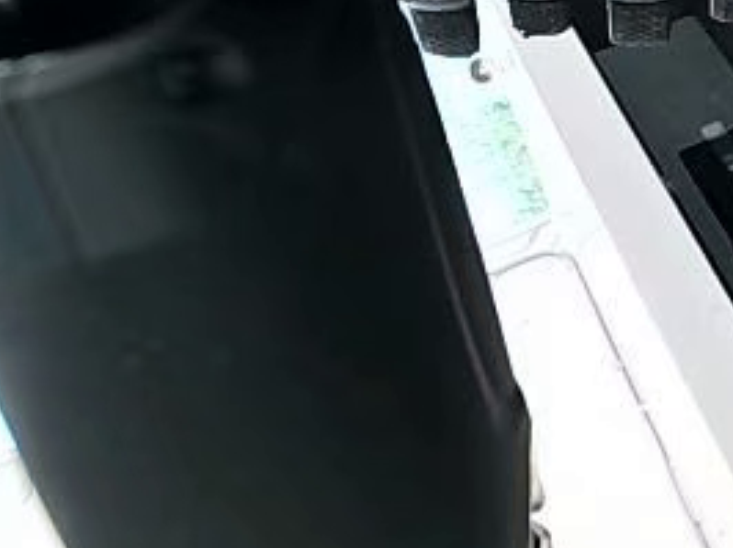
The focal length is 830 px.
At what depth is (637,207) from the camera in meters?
0.432

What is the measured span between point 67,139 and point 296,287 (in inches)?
0.61

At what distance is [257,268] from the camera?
55 millimetres

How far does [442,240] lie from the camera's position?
0.063 metres

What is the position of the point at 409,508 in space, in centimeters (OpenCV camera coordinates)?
(0.3, 1.7, 6.5)

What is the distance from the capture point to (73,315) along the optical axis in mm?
56

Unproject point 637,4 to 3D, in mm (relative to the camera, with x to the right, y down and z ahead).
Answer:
(46, -46, 134)

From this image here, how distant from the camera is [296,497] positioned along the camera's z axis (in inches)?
2.43

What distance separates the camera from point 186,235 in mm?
53

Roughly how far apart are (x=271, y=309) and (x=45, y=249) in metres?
0.013

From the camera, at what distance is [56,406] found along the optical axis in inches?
2.33

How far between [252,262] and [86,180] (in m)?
0.010

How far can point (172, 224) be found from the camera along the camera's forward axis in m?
0.053

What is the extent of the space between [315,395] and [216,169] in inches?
0.66

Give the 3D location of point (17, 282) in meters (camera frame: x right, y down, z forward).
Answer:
(-0.020, 0.000, 0.055)

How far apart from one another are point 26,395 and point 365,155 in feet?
0.084

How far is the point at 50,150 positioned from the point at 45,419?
0.061 feet

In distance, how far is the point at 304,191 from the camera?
2.15 inches
